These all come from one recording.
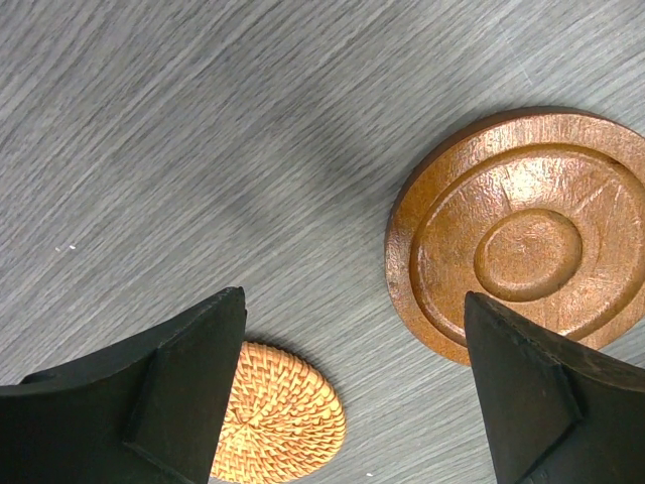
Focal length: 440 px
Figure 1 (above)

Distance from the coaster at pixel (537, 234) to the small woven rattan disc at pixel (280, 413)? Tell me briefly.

Just about 14.2cm.

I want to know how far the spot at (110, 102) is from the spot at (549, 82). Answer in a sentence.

It's about 14.8cm.

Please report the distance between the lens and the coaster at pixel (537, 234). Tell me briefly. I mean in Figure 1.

Roughly 15.8cm from the viewpoint.

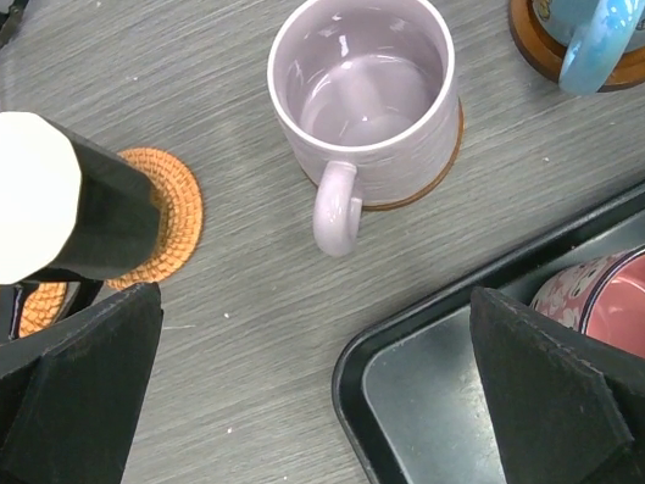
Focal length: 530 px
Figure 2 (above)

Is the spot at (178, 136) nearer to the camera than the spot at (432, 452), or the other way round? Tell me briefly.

Should be the spot at (432, 452).

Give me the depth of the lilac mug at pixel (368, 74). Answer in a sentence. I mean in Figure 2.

That's 33.3cm.

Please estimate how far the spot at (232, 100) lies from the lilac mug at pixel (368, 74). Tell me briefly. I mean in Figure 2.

Estimated: 9.8cm.

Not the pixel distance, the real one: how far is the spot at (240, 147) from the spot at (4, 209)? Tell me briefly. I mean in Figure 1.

Estimated: 9.9cm.

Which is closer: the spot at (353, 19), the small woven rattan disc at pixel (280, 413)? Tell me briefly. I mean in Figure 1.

Should be the spot at (353, 19).

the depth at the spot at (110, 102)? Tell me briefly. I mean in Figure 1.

About 15.6cm from the camera.

